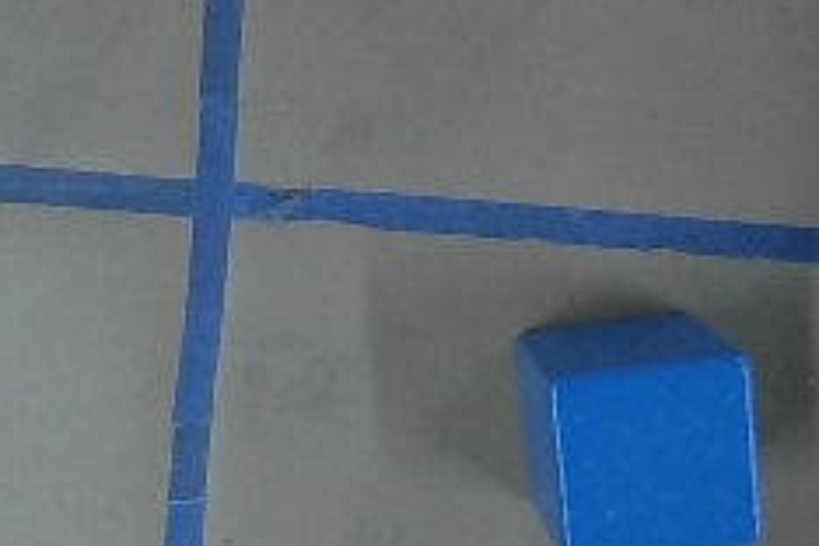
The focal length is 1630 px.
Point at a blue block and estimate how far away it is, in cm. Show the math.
Location: (635, 407)
Edge pixels: (530, 450), (752, 425)
Size in pixels = √((752 − 530)² + (450 − 425)²) = 223 px
Real size ≈ 5.4 cm
Distance from the camera = focal length × real size ÷ size in pixels = 1630 × 5.4 ÷ 223 = 39.5 cm
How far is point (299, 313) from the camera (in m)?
0.43
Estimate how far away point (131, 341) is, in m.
0.43
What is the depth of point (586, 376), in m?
0.39
